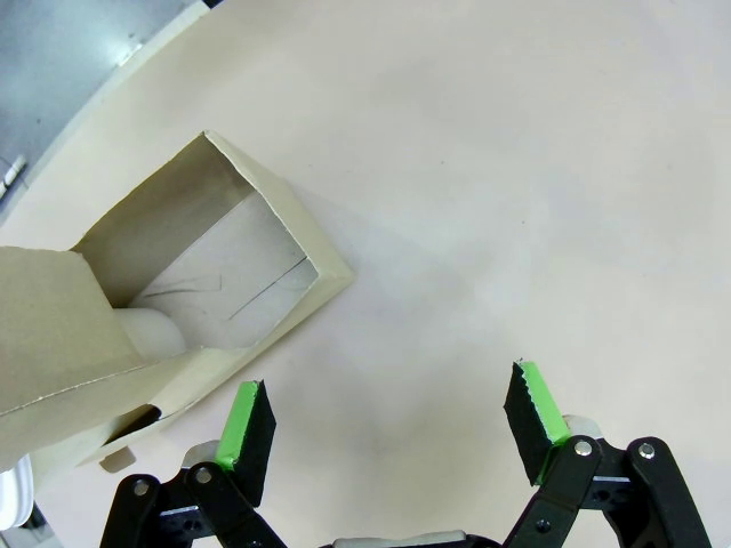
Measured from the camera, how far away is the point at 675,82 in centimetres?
21.6

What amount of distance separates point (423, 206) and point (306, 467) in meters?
0.176

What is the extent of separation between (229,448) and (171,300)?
0.189 m

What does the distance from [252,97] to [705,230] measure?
1.058 ft

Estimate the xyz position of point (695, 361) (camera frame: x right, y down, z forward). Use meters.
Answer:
(0.216, 0.053, 0.207)

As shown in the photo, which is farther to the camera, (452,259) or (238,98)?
(238,98)

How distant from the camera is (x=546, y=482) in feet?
0.255

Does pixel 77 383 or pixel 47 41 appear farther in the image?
pixel 47 41

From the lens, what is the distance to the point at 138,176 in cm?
27.0

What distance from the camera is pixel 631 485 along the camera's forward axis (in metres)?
0.078

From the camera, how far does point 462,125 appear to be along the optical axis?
238 mm

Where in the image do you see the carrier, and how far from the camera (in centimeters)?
[173, 309], 25.8 centimeters

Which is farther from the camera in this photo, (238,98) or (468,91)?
(238,98)

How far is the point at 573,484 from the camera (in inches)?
2.94

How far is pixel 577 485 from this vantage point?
0.244 feet

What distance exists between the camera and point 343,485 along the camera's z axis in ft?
0.775

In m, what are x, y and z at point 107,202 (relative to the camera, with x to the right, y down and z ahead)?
(-0.198, -0.060, 0.273)

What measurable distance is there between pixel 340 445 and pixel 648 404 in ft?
0.645
